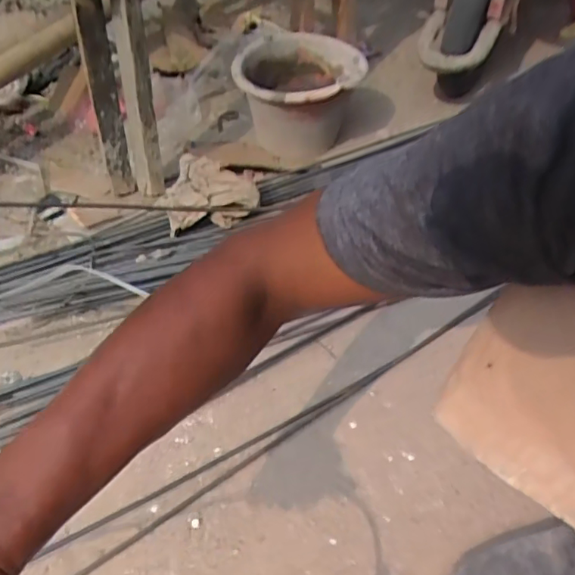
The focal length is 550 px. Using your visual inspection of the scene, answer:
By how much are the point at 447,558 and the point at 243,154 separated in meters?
0.869

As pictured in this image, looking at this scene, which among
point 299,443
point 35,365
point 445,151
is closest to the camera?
point 445,151

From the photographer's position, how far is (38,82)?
1.583 metres

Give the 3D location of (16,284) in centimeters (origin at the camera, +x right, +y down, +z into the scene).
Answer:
(-48.7, -0.5, 98.2)

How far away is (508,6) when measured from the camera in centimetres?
104.9

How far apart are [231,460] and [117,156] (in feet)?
2.266

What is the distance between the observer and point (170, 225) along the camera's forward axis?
103.7 centimetres

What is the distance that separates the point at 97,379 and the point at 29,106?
4.712ft

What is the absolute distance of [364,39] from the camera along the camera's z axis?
4.361 ft

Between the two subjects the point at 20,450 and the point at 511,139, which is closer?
the point at 511,139

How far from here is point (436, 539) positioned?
60.8 centimetres

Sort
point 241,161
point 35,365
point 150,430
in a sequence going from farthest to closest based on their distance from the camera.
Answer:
point 241,161 → point 35,365 → point 150,430

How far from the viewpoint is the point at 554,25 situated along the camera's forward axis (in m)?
1.232

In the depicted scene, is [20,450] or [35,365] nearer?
[20,450]

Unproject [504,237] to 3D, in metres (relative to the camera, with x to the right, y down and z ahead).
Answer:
(0.096, -0.022, 0.242)

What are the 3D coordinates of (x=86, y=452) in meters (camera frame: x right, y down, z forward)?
(-0.117, 0.097, 0.320)

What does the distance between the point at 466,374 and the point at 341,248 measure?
4.06 inches

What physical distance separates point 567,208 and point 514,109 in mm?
48

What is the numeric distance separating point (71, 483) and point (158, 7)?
4.557 ft

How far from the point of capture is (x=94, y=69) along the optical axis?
3.474 ft

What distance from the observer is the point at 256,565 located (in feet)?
2.006

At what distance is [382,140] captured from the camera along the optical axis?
117.0cm

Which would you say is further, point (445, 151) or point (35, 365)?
point (35, 365)
